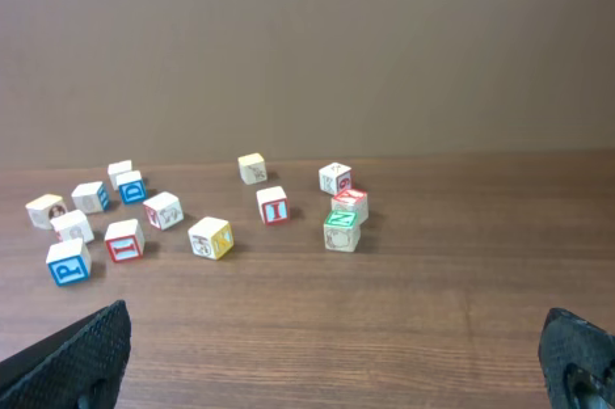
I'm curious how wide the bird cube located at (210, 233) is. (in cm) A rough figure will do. That'd be about 4 cm.
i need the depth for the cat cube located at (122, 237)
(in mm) Roughly 430 mm from the viewpoint.
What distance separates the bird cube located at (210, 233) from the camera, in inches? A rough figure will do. I'd estimate 17 in.
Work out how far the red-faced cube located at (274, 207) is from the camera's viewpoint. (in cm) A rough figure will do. About 48 cm.
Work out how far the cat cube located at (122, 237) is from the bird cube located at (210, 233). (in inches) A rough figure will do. My estimate is 4 in.
